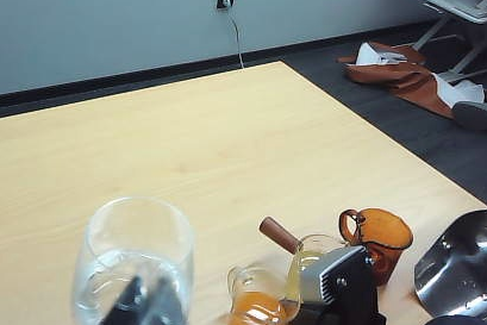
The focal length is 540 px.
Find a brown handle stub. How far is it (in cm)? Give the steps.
Position in the image: (269, 227)
Edge pixels: (261, 221), (297, 247)
Span in pixels = √((297 − 261)² + (247 − 221)²) = 44 px
Physical span ≈ 4.4 cm
Depth = focal length × physical span / span in pixels = 540 × 4.4 / 44 = 54.0 cm
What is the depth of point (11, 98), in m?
2.110
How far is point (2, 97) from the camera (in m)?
2.085
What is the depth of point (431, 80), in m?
2.740
